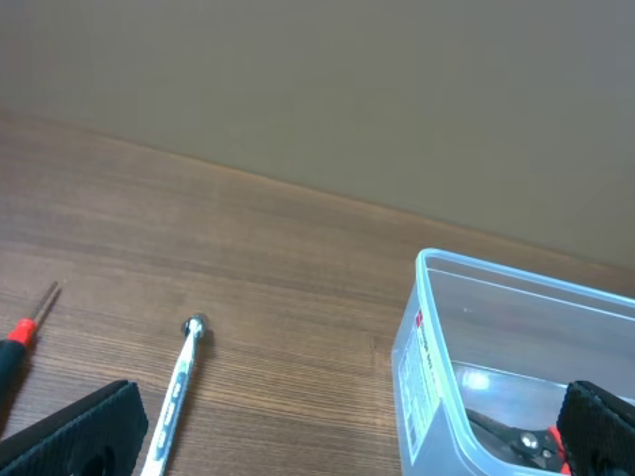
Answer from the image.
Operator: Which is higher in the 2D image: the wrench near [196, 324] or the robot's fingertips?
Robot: The wrench near [196, 324]
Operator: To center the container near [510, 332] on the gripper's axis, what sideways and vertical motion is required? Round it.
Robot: Right: 13 cm, down: 16 cm
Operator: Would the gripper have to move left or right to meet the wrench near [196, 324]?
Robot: Left
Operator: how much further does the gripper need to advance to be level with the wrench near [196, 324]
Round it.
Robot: 19 cm
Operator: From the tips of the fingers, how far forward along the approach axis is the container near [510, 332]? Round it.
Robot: 23 cm
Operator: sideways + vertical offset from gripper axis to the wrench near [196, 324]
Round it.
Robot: Left: 11 cm, down: 12 cm
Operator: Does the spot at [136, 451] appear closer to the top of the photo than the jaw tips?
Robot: No
